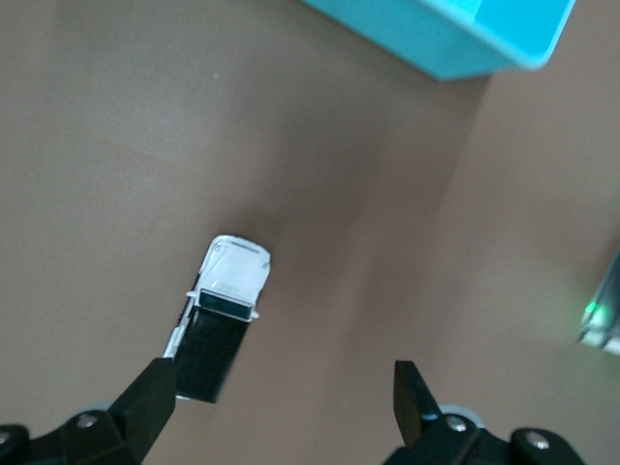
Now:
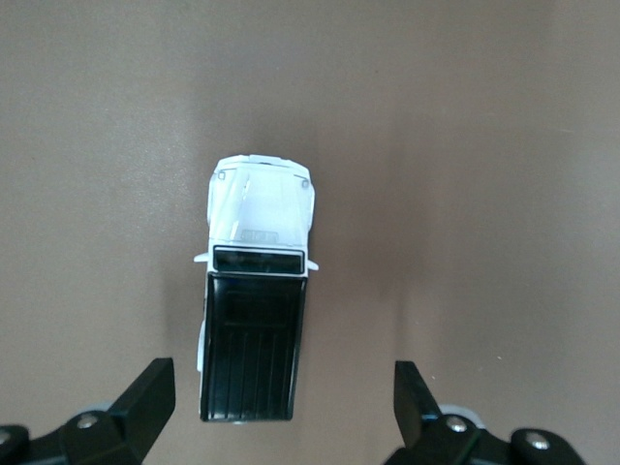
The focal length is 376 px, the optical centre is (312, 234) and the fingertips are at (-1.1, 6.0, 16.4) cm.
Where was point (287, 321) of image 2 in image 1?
[231, 344]
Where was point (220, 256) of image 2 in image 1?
[203, 296]
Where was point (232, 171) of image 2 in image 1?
[224, 247]
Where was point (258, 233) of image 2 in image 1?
[228, 288]
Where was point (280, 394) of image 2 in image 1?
[213, 386]
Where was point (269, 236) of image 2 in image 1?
[234, 291]
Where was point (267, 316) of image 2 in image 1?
[221, 338]
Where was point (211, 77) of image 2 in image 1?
[228, 181]
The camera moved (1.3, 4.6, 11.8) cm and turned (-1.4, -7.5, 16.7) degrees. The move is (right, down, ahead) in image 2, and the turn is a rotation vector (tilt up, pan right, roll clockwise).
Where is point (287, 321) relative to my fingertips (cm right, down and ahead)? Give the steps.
In image 1: (231, 344)
Lens distortion: small
With the camera's turn undone = (231, 344) rotated by (1.4, 7.5, -16.7) degrees = (314, 344)
Parallax in x = 314 - 287 = 27 px
Pixels from centre = 314 - 312 = 2 px
Depth = (focal length * move right - pixels from centre * move ahead) / parallax = (376 * 1.3 - 2 * 11.8) / 27 = (488.8 - 23.6) / 27 = 465.2 / 27 = 17.2 cm
Right of the camera = (x - centre x) * depth / focal length = (287 - 312) * 17.2 / 376 = -1.1 cm
Down from the camera = (y - centre y) * depth / focal length = (321 - 234) * 17.2 / 376 = 4.0 cm
Offset = (right, down, depth) - fingertips = (-1.1, 4.0, 17.2) - (-1.1, 6.0, 16.4) = (0.0, -2.0, 0.8) cm
Between the fingers? no
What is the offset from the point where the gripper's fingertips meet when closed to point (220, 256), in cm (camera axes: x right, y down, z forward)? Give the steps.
In image 1: (203, 296)
Lens distortion: small
With the camera's turn undone = (203, 296) rotated by (1.4, 7.5, -16.7) degrees = (275, 306)
Parallax in x = 275 - 220 = 55 px
Pixels from centre = 275 - 312 = -37 px
Depth = (focal length * move right - pixels from centre * move ahead) / parallax = (376 * 1.3 - (-37) * 11.8) / 55 = (488.8 - (-436.6)) / 55 = 925.4 / 55 = 16.8 cm
Right of the camera = (x - centre x) * depth / focal length = (220 - 312) * 16.8 / 376 = -4.1 cm
Down from the camera = (y - centre y) * depth / focal length = (256 - 234) * 16.8 / 376 = 1.0 cm
Offset = (right, down, depth) - fingertips = (-4.1, 1.0, 16.8) - (-1.1, 6.0, 16.4) = (-3.0, -5.0, 0.4) cm
Between the fingers? no
